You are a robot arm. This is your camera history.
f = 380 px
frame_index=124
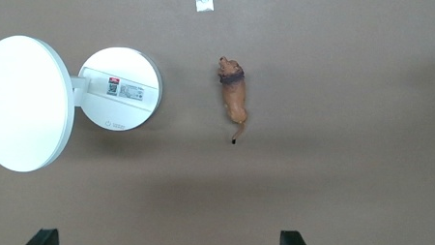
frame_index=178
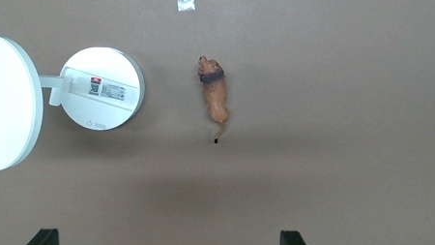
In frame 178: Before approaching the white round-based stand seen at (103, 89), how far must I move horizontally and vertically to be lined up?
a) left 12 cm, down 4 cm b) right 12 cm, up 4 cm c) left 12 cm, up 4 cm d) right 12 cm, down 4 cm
c
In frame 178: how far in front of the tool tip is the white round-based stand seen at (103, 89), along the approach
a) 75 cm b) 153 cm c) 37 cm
c
